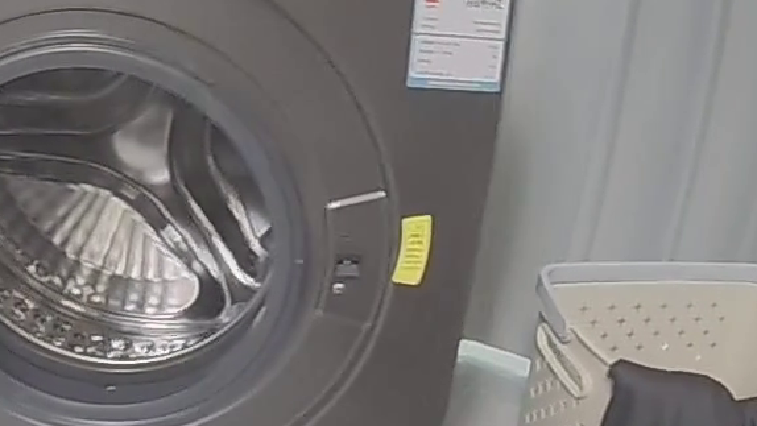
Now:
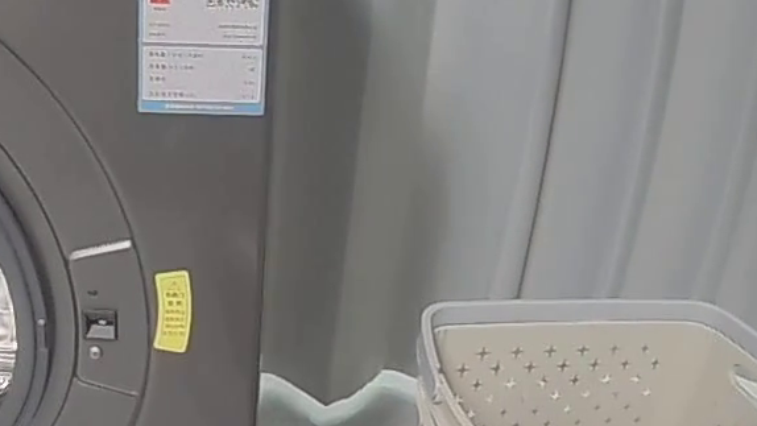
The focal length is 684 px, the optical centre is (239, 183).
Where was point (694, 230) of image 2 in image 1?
[739, 210]
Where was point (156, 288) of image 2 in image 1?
[401, 231]
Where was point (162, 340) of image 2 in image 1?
[400, 276]
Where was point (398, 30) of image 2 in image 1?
hidden
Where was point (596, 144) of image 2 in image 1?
[658, 132]
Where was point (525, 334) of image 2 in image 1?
[619, 291]
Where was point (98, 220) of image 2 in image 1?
[358, 174]
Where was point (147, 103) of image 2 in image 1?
[413, 79]
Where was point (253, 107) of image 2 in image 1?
[492, 85]
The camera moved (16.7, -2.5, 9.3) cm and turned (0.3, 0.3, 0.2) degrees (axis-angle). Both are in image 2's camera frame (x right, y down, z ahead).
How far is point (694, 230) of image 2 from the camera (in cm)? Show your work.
In image 1: (739, 210)
Lens distortion: too large to triangulate
Depth by eye ≈ 100.0 cm
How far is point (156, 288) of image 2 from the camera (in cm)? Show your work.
In image 1: (401, 231)
Lens distortion: small
Without the rotation = (401, 231) rotated by (-0.3, -0.3, -0.2) degrees = (397, 234)
Parallax in x = 397 - 156 = 241 px
Pixels from centre = 397 - 239 = 158 px
Depth = (focal length · move right - pixels from centre · move ahead) / parallax = (684 · 16.7 - 158 · 9.3) / 241 = (11422.8 - 1469.4) / 241 = 9953.4 / 241 = 41.3 cm
